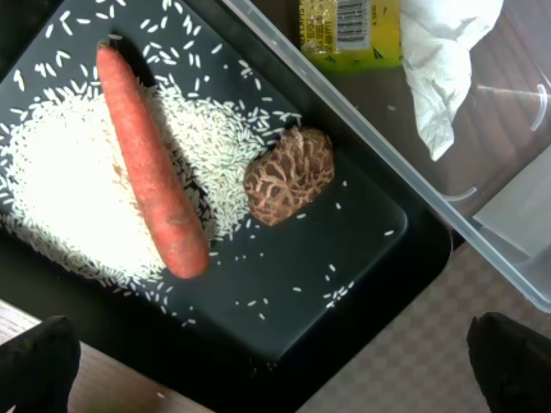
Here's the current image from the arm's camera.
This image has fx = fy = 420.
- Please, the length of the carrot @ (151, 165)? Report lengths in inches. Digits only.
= 5.2
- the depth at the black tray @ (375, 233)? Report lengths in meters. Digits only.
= 0.290
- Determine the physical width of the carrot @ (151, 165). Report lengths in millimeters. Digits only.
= 25
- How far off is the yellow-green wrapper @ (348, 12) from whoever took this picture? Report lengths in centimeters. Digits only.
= 20.9
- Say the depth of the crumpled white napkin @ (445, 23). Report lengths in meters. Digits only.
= 0.225
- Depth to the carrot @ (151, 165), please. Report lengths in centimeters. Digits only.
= 22.1
